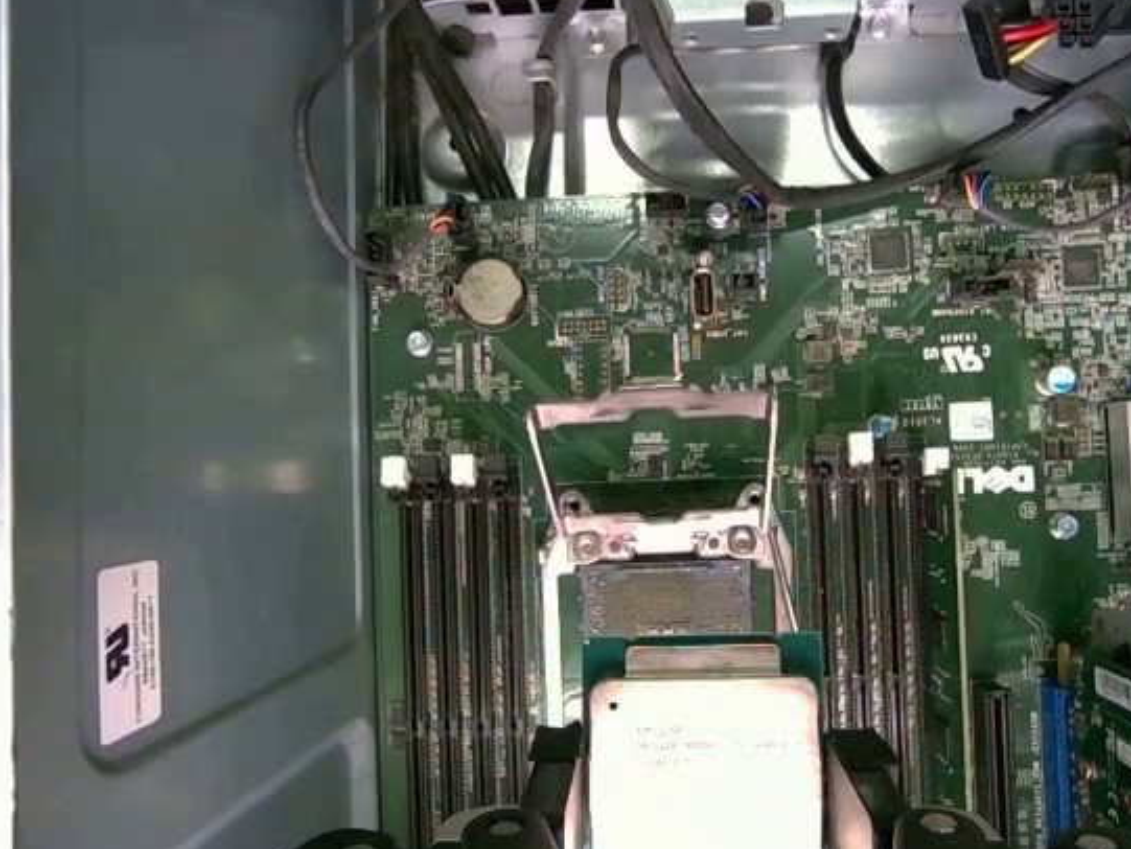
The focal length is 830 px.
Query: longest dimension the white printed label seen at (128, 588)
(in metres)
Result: approximately 0.030 m
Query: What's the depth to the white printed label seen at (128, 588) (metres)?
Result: approximately 0.148 m
